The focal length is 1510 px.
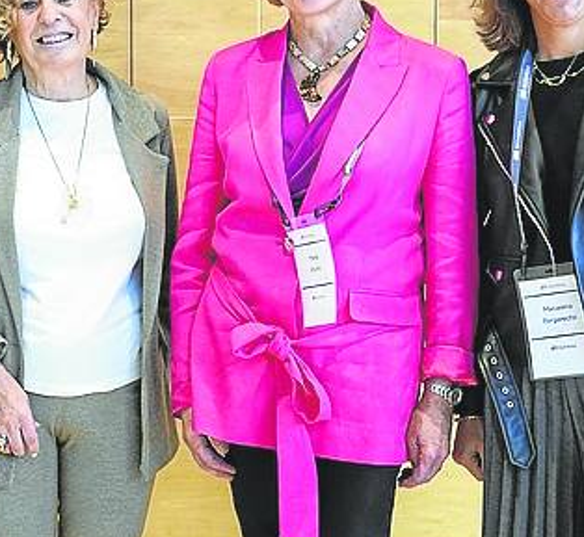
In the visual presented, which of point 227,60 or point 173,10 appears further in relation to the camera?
point 173,10

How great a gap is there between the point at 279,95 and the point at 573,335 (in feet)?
2.06

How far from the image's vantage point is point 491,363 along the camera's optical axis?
8.26ft

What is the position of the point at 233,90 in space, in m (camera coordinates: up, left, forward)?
(0.31, 0.10, 2.61)

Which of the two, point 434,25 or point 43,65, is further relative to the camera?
point 434,25

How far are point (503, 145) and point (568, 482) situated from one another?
0.56 meters

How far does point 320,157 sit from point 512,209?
32 cm

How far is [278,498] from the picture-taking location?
8.33 feet

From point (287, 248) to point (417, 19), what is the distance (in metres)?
1.12

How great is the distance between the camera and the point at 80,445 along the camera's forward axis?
262cm

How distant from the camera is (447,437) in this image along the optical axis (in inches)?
101

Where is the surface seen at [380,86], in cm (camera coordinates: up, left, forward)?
(30, -14, 250)

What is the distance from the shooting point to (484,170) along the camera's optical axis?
2533mm

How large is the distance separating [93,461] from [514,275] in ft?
2.61

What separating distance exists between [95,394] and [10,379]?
0.51 ft

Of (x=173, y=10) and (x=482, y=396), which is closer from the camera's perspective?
(x=482, y=396)

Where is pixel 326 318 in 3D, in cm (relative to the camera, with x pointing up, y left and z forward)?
(-8, -6, 247)

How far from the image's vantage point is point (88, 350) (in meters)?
2.60

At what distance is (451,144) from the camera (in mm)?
2518

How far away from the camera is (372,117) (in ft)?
8.13

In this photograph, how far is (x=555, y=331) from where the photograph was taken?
2431mm
